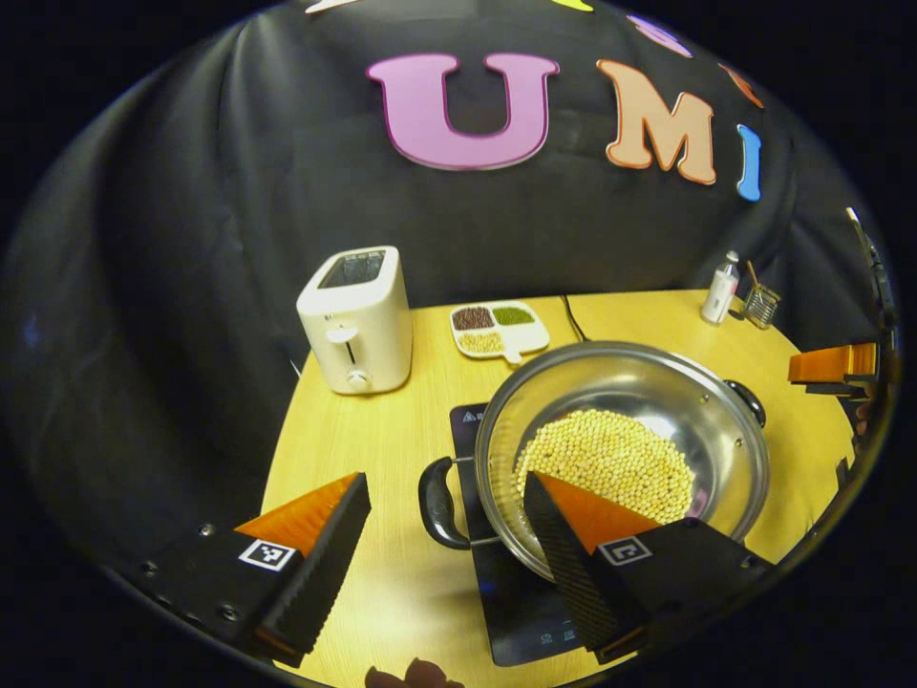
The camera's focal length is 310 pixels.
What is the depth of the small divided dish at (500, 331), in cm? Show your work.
Physical size: about 16.1 cm
Edge pixels: (453, 333), (547, 333)
Apparent size = 547 - 453 = 94 px
Distance = focal length * physical size / apparent size = 310 * 16.1 / 94 = 53.1 cm
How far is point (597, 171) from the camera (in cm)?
39.8
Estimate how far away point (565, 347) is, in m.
0.269
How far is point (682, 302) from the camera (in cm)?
58.5
